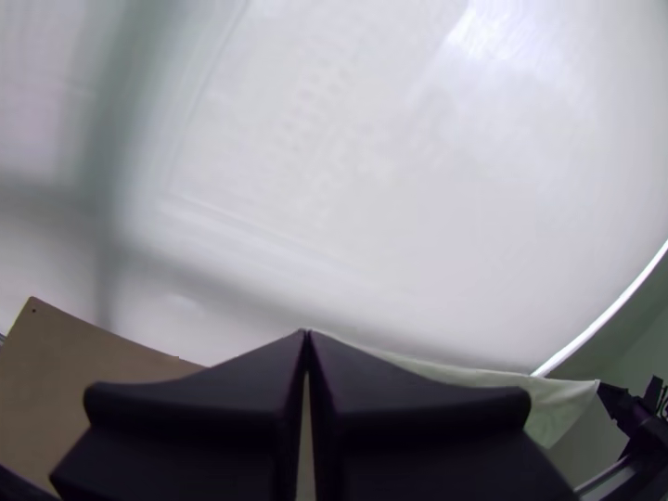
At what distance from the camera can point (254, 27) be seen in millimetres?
264

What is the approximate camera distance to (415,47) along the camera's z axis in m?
0.300

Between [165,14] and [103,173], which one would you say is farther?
[103,173]

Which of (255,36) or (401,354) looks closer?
(255,36)

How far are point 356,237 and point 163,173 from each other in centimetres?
27.4

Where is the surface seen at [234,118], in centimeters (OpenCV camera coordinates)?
(-10.9, -14.9, 32.3)

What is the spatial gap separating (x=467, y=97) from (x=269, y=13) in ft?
0.821

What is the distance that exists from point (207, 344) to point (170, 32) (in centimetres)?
52.0

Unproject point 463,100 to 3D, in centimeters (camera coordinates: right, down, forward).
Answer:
(16.4, -18.5, 34.5)

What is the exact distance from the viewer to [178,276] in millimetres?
447

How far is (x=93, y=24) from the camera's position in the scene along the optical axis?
20.9cm

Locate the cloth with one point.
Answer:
(556,404)

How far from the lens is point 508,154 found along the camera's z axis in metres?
0.399

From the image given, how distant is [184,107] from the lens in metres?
0.303

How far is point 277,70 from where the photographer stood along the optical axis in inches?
11.75

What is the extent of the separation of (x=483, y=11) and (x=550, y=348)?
98.9cm

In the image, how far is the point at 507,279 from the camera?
0.571 metres
